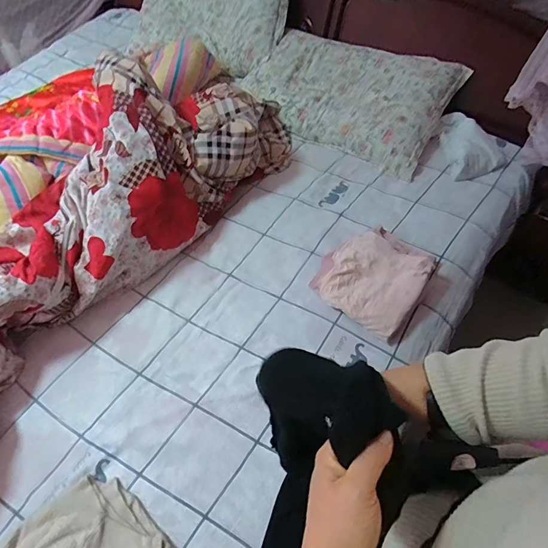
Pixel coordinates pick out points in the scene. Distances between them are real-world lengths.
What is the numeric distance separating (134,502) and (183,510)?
90mm

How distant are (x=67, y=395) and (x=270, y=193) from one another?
74.5 centimetres

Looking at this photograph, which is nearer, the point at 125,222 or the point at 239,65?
the point at 125,222

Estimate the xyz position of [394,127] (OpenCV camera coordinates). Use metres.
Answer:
(0.362, -0.442, 1.119)

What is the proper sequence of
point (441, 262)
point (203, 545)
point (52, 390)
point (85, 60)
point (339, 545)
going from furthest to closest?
point (85, 60) → point (441, 262) → point (52, 390) → point (203, 545) → point (339, 545)

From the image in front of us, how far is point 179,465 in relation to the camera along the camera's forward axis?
719 mm

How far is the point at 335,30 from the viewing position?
1.393 metres

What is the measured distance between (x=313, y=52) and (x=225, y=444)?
4.236ft

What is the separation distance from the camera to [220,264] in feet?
3.231

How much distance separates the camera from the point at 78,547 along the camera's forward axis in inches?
24.13

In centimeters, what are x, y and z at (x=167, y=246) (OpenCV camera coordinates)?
(-27.5, -7.2, 95.9)

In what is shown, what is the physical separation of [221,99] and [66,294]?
0.655 meters

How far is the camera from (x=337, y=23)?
1348mm

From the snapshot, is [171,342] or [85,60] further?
[85,60]

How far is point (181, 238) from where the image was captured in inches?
39.04

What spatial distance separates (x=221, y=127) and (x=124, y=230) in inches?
15.35

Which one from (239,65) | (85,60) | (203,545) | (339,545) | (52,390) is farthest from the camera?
(85,60)

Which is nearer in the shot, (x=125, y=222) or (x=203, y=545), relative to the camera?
(x=203, y=545)

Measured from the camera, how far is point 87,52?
1587 mm

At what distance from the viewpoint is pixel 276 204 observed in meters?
1.105

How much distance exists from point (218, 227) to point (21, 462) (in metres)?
0.690

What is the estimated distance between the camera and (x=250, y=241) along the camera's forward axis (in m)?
1.028

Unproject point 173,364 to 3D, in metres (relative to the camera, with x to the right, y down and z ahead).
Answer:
(-0.223, 0.200, 0.827)
